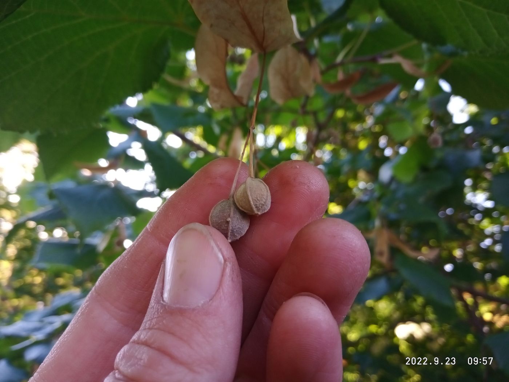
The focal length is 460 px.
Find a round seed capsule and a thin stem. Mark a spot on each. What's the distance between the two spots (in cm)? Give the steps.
Round seed capsule: at (229, 220), depth ≈ 9.4 cm
Thin stem: at (251, 131), depth ≈ 9.2 cm
Offset across the image ≈ 1.8 cm
Depth offset = 9.4 − 9.2 = 0.2 cm
Total distance = √(offset across the image² + depth offset²) = √(1.8² + 0.2²) = 1.8 cm
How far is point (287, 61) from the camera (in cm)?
11.3
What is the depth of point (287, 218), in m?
0.103
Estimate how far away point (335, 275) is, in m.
0.088
